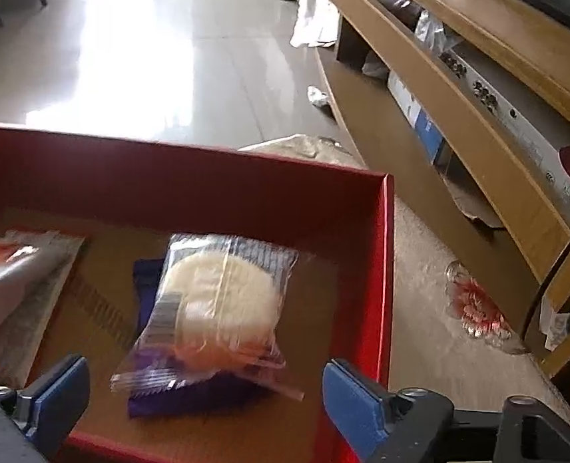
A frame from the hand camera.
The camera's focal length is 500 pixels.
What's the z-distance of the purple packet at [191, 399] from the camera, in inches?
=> approximately 9.1 inches
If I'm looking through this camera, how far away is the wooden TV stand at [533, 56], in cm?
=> approximately 35.3 centimetres
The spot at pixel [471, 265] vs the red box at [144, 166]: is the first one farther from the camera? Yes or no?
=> yes
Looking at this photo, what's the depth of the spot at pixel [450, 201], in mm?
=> approximately 627 millimetres
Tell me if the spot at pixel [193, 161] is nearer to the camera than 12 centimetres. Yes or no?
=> no
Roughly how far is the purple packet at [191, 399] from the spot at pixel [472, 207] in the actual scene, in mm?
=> approximately 489 millimetres
